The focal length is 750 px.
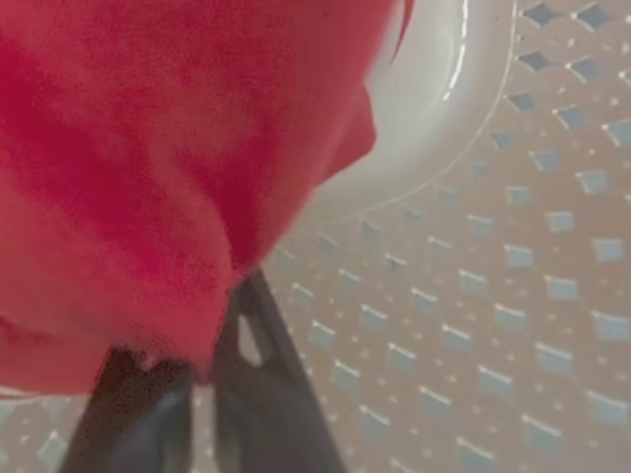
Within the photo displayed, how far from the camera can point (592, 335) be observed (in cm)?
16.9

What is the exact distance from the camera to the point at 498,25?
229 millimetres

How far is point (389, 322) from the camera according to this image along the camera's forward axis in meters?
0.189

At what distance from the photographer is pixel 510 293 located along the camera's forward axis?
18.7 centimetres

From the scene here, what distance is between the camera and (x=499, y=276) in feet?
0.634

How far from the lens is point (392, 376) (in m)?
0.172

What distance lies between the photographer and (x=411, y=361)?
0.576 ft

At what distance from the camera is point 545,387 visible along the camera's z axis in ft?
0.530

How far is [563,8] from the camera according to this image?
0.212m

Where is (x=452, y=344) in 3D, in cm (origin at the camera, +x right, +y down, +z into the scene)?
(3.1, 2.5, 17.8)
